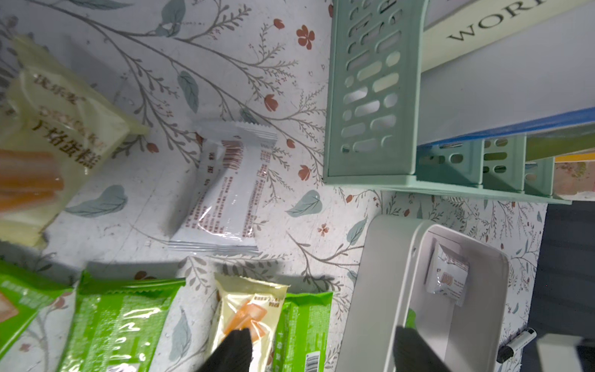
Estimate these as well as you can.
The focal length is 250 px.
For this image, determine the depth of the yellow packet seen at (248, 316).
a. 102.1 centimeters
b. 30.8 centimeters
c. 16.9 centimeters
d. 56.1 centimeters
c. 16.9 centimeters
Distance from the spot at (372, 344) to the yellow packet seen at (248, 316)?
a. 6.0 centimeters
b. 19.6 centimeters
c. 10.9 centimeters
c. 10.9 centimeters
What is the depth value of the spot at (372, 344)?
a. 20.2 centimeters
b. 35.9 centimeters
a. 20.2 centimeters
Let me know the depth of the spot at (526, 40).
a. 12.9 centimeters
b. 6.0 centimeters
a. 12.9 centimeters
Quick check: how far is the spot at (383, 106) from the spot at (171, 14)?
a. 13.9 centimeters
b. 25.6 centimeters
a. 13.9 centimeters
